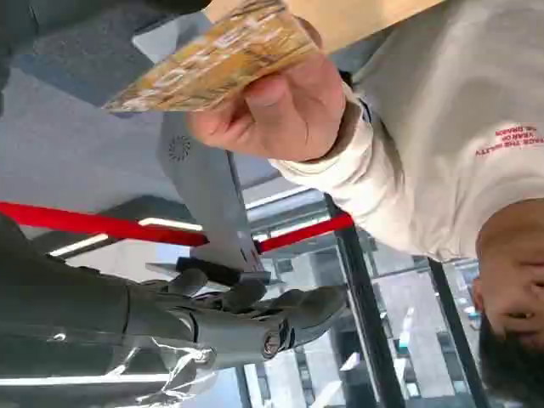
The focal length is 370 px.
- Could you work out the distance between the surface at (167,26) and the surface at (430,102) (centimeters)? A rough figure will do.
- 105 centimeters
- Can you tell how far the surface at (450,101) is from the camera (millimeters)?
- 599 millimeters
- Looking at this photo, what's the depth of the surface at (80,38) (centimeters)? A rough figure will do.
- 130 centimeters
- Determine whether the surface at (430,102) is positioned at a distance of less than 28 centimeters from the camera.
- no
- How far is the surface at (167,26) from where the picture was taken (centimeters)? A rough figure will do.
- 130 centimeters
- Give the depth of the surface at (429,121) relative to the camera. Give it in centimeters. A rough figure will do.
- 61 centimeters
